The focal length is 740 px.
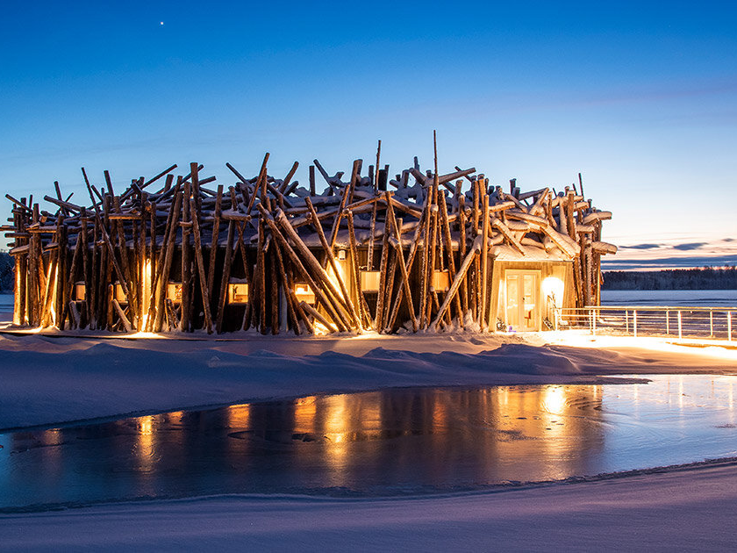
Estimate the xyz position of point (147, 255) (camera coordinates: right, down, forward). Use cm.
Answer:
(-713, -67, 2356)

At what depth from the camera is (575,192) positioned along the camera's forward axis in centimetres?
2794

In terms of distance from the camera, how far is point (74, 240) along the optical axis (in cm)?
2590

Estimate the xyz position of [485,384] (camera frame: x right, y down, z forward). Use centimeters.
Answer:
(210, 196, 1362)

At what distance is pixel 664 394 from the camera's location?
40.3 feet

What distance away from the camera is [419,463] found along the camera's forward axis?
283 inches

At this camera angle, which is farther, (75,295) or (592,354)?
(75,295)

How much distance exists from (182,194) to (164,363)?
1000 cm

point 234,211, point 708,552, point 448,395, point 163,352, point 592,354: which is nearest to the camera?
point 708,552

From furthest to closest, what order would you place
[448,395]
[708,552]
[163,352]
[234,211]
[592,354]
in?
[234,211]
[592,354]
[163,352]
[448,395]
[708,552]

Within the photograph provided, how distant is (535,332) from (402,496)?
18.8 meters

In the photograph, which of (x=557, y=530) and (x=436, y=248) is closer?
(x=557, y=530)

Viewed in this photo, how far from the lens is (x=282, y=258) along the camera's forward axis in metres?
21.9

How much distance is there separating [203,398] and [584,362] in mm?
8930

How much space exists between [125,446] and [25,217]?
895 inches

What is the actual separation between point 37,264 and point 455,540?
2609cm

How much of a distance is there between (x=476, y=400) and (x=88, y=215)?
1740 centimetres

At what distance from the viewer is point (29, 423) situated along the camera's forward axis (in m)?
9.36

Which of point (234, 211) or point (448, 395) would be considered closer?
point (448, 395)

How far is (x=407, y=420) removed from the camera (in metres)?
9.74

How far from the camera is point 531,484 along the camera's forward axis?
6364 millimetres

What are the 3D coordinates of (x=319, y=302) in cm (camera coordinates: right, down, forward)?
(-146, 77, 2202)

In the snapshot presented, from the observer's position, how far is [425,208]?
22.5 metres
